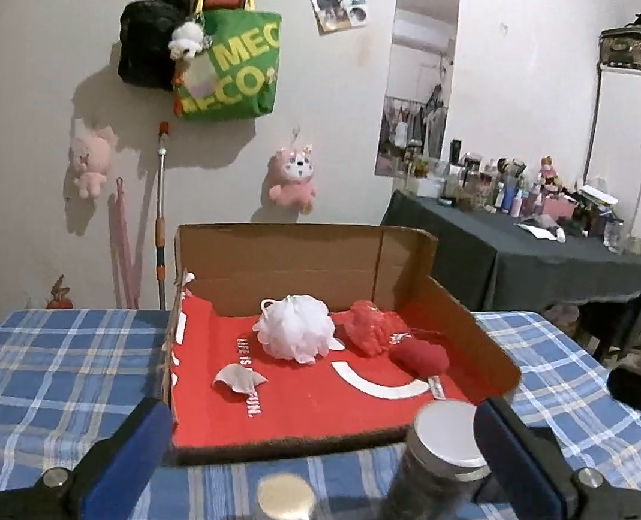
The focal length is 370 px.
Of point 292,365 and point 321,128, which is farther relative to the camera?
point 321,128

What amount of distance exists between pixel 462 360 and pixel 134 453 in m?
0.43

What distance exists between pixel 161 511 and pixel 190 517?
2.5 centimetres

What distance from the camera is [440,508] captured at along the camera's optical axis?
0.19 metres

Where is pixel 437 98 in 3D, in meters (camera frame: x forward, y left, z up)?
(1.385, -0.484, 0.686)

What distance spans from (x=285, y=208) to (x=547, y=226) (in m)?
1.06

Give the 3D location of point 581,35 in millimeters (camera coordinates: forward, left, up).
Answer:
(1368, -1430, 1302)

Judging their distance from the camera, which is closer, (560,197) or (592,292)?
(592,292)

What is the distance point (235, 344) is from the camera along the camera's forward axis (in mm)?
454

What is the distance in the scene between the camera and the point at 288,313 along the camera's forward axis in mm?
418

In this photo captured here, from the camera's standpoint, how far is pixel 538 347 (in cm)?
51.4

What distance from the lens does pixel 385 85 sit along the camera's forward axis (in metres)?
1.32

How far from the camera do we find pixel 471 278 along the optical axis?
0.98 meters

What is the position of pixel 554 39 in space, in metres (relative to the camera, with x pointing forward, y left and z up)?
(1.363, -1.193, 1.178)

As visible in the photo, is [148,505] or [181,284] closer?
[148,505]

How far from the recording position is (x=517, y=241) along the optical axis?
1025 mm

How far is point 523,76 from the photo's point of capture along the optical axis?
141.7cm

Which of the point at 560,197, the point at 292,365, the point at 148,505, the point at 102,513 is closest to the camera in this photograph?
the point at 102,513

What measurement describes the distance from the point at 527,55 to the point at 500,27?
20.0cm

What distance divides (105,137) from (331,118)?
84.1 centimetres

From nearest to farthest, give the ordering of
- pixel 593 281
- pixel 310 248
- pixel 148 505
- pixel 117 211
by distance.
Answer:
pixel 148 505 → pixel 310 248 → pixel 593 281 → pixel 117 211

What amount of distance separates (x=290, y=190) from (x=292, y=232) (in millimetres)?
847

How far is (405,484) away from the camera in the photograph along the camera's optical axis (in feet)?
0.65
